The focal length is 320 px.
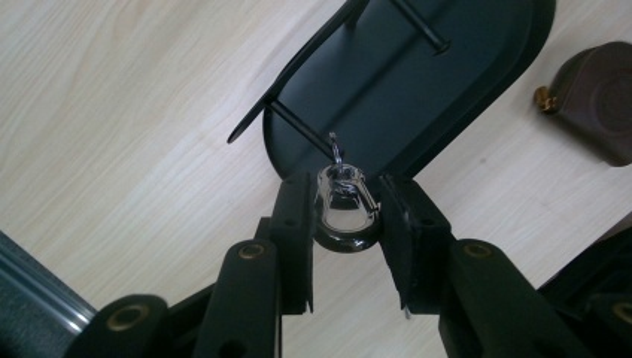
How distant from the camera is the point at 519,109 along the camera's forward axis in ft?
1.041

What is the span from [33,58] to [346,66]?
29.6 cm

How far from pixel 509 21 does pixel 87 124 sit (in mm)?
417

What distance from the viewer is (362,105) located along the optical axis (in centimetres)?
31.3

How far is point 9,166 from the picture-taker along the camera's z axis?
0.320m

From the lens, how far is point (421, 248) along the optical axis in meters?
0.076

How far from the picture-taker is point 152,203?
32.8cm

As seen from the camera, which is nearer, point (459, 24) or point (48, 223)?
point (459, 24)

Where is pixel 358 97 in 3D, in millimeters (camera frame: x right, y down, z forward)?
(41, -78, 311)

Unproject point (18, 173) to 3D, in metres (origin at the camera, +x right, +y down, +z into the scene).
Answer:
(-0.298, -0.006, 0.322)

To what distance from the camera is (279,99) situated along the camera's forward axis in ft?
1.020

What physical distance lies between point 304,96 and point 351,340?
10.51 inches

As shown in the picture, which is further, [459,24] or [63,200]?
[63,200]

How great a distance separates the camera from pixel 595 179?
33.0 cm

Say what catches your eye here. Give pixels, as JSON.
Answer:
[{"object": "silver snap clasp", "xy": [343, 208]}]

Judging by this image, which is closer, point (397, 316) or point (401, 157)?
point (401, 157)

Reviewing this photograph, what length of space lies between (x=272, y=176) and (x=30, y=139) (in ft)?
0.788

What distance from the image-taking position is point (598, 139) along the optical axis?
11.63 inches
